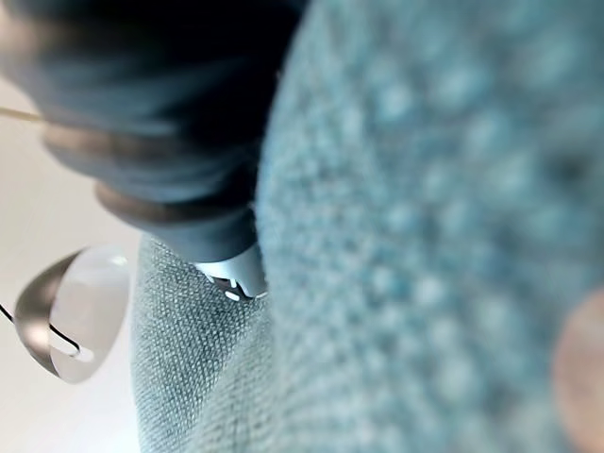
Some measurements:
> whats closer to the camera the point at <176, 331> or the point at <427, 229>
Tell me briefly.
the point at <427, 229>
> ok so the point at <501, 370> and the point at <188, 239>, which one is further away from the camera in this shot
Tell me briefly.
The point at <188, 239>, I'd say.
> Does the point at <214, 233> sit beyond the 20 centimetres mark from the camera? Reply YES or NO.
NO
